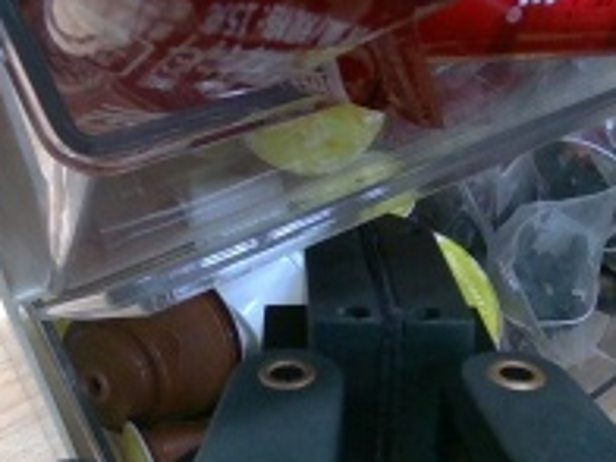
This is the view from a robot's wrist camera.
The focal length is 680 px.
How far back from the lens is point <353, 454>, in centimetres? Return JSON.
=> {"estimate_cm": 8.9}
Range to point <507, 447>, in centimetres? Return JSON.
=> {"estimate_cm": 6.5}
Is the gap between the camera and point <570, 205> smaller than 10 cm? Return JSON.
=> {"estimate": false}
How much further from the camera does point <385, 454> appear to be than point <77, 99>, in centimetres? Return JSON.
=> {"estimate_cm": 2.2}
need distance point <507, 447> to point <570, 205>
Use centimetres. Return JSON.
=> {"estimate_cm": 17.8}
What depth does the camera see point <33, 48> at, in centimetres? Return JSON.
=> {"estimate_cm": 6.7}
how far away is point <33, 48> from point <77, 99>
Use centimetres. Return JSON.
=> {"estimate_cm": 0.7}
